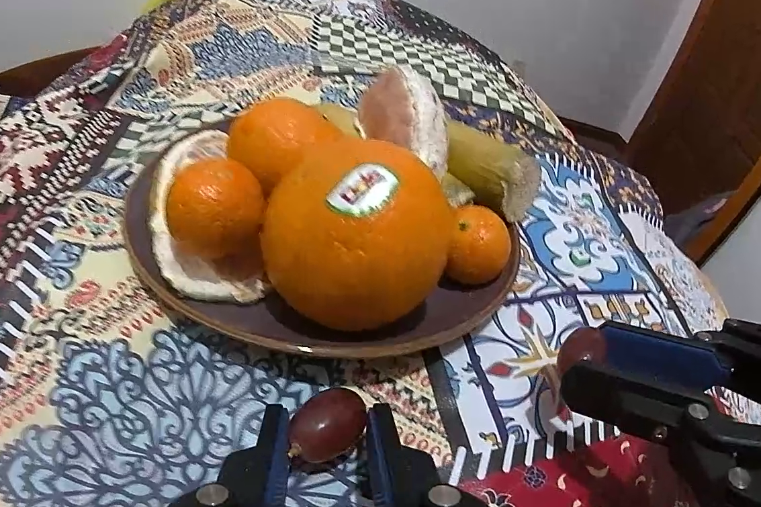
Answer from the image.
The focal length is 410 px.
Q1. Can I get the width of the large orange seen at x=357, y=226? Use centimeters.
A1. approximately 5.9 centimeters

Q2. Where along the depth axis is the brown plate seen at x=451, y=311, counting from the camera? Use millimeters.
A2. approximately 156 millimeters

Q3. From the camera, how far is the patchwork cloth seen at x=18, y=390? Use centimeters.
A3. approximately 11.6 centimeters

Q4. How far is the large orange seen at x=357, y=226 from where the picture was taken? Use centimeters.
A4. approximately 11.3 centimeters

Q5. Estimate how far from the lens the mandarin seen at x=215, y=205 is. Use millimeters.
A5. approximately 130 millimeters

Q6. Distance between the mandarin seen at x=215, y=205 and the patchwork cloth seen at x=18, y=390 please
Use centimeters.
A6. approximately 9.9 centimeters

